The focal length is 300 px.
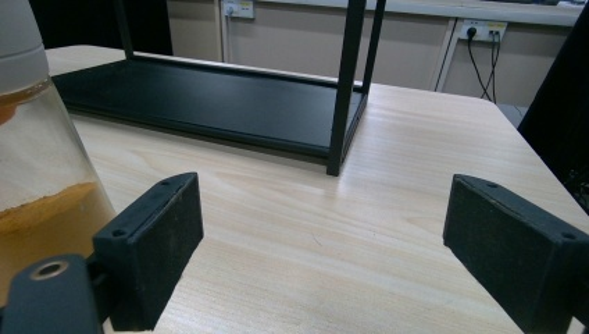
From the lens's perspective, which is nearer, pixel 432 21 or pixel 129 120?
pixel 129 120

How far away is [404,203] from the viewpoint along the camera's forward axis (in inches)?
9.95

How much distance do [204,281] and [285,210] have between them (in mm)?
82

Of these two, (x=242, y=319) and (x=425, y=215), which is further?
(x=425, y=215)

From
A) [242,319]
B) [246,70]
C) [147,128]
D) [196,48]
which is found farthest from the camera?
[196,48]

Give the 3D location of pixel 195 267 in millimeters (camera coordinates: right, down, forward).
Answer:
(-61, 62, 185)

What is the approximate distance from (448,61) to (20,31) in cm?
153.3

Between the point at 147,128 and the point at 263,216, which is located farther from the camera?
the point at 147,128

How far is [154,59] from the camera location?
1.883 ft

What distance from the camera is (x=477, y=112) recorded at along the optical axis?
0.472 meters

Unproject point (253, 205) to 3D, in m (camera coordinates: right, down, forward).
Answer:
(-0.033, 0.030, 0.241)

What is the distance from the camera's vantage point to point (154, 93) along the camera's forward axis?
0.421m

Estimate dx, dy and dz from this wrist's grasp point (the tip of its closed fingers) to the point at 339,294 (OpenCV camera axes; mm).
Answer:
(18, 68, 64)

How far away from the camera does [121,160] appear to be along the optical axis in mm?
285

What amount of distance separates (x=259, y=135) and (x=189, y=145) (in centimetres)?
7.3

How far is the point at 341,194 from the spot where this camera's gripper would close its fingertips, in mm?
150

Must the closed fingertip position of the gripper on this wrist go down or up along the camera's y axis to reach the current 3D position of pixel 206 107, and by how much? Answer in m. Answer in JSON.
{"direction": "up", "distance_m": 0.083}

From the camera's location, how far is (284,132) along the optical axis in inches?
13.29

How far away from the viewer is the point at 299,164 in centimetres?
29.6

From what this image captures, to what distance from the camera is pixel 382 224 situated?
0.754 feet

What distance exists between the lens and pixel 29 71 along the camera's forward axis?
94 millimetres

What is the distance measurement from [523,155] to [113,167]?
0.445m

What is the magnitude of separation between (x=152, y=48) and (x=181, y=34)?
39.2 centimetres

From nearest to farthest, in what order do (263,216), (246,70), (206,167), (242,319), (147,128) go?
(242,319) < (263,216) < (206,167) < (147,128) < (246,70)

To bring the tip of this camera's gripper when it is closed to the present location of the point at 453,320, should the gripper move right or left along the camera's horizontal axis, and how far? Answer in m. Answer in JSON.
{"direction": "right", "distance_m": 0.080}

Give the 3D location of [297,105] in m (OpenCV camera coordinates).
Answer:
(0.005, -0.085, 0.412)

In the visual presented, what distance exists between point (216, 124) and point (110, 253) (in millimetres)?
297
